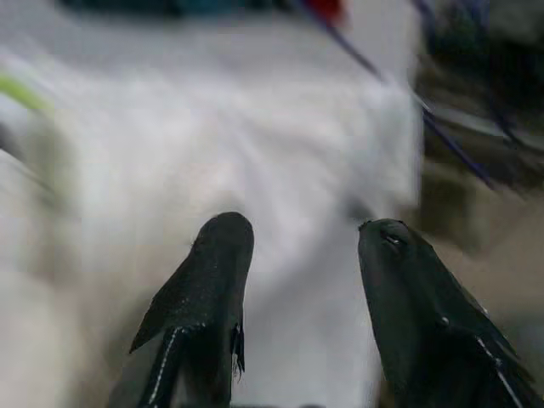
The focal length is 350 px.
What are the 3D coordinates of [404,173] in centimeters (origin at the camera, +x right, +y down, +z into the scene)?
(10.8, -2.8, 28.3)

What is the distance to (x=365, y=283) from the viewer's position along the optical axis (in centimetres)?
9.5

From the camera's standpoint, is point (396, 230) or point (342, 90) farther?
point (342, 90)

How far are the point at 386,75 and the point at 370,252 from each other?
348mm

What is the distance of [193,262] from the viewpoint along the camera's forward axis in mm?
73

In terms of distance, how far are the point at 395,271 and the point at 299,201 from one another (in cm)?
16.9

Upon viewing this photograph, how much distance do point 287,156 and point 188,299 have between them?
21.9cm

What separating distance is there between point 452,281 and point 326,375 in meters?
0.125

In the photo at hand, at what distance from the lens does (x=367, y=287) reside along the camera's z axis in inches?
3.64

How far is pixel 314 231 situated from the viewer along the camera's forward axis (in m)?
0.226

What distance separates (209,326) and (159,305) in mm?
12

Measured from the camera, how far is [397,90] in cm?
36.4

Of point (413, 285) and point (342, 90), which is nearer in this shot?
point (413, 285)

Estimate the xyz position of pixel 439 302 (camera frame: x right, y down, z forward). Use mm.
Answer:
(31, 17, 63)

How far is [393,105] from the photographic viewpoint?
1.130 ft

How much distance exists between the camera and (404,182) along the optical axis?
0.907 ft

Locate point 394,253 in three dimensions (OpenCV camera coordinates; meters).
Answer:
(0.028, 0.011, 0.078)

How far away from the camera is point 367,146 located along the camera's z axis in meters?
0.297

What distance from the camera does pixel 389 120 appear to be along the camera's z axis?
1.075 feet
